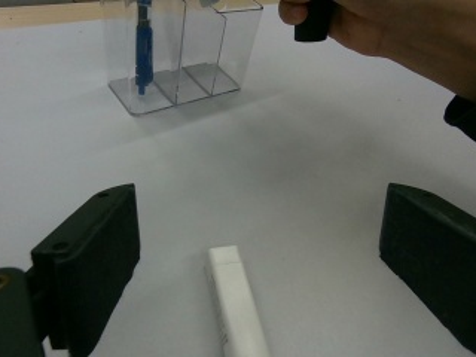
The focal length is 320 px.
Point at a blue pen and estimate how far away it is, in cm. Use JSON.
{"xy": [142, 45], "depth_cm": 24.2}
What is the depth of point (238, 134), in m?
0.302
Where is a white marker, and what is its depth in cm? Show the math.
Location: (235, 296)
Opposite edges: (215, 307), (253, 299)
Size in pixels = √((253 − 215)² + (307 − 299)²) = 39 px
Actual size ≈ 2.1 cm
Distance = focal length × actual size ÷ size in pixels = 320 × 2.1 ÷ 39 = 17.2 cm
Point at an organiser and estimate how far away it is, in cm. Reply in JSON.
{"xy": [176, 57], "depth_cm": 26.6}
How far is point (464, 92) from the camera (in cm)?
22.3
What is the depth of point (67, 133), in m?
0.258
